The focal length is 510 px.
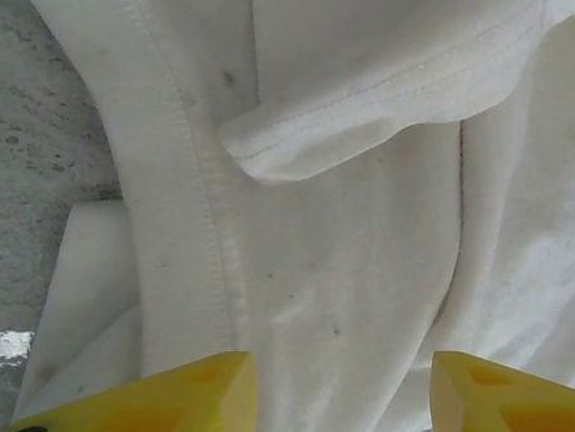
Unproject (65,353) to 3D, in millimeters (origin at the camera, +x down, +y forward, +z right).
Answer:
(38, 151, -62)

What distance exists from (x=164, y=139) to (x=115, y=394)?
79 mm

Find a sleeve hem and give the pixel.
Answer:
(433, 83)

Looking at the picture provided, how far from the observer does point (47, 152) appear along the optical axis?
0.443 ft

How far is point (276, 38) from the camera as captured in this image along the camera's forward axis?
142 millimetres

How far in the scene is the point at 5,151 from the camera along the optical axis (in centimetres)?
13.2

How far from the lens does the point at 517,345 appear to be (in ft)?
0.660

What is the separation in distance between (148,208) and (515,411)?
0.107 metres

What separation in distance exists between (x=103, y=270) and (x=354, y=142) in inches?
3.06

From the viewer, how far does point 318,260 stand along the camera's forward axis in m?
0.154

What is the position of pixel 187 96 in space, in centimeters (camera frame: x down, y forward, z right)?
(-3.2, 14.0, -2.7)

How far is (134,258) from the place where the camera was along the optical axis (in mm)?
148

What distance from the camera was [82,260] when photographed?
14.5 cm

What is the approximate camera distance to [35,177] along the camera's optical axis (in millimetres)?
136

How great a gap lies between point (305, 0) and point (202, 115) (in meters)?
0.043

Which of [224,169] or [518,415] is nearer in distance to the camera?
[518,415]

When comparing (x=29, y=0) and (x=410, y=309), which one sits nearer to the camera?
(x=29, y=0)

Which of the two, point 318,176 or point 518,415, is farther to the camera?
point 318,176
